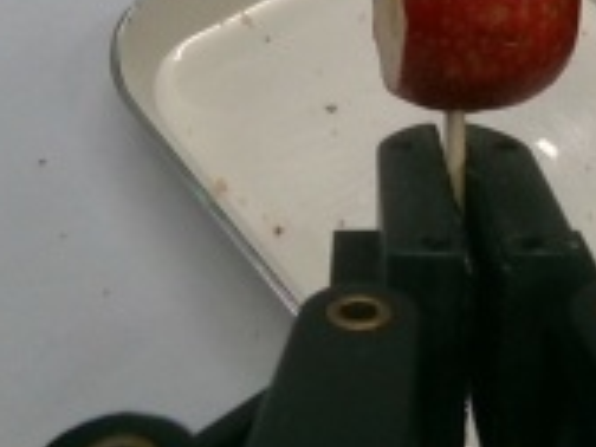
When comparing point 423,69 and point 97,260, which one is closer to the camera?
point 423,69

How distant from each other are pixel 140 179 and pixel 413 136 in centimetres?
10.6

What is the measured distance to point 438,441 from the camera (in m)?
0.080

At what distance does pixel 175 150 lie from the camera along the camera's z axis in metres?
0.182

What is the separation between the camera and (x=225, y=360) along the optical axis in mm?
178

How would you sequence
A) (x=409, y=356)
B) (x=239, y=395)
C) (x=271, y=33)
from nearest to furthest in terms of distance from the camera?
(x=409, y=356) < (x=239, y=395) < (x=271, y=33)

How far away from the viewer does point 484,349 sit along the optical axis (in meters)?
0.083

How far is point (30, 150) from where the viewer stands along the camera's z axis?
0.200 meters

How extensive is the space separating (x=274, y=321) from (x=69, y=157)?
0.222 ft

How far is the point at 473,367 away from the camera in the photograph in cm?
8.7

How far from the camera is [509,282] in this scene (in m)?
0.076

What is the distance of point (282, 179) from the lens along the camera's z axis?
19.7 cm

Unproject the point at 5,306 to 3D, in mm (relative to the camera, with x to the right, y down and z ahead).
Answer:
(-65, 18, 182)

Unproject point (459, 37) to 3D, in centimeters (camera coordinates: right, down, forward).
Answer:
(1.7, -2.0, 8.0)

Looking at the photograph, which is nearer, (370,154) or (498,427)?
(498,427)

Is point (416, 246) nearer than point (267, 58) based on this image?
Yes

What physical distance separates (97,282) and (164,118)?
0.046 metres

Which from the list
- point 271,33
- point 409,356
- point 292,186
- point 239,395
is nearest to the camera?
point 409,356

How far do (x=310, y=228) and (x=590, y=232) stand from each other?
0.238 ft

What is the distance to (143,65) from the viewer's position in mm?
203

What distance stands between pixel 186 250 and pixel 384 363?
12.9 cm

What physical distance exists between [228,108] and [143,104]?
0.023 metres

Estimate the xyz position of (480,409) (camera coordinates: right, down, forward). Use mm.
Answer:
(20, 20, 84)
